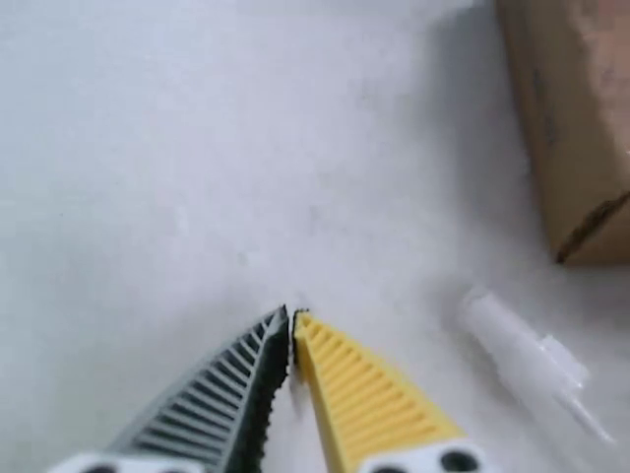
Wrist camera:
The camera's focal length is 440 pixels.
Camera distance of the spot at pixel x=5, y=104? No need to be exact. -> 226 millimeters.
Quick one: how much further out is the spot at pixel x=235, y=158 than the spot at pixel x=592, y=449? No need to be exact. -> 58 millimeters.
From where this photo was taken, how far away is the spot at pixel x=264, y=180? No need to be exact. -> 197 millimeters.
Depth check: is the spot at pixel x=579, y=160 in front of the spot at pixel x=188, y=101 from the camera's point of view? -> Yes.
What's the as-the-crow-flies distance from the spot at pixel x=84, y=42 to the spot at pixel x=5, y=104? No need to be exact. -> 52 millimeters.
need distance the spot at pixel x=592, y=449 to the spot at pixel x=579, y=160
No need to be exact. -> 95 millimeters.
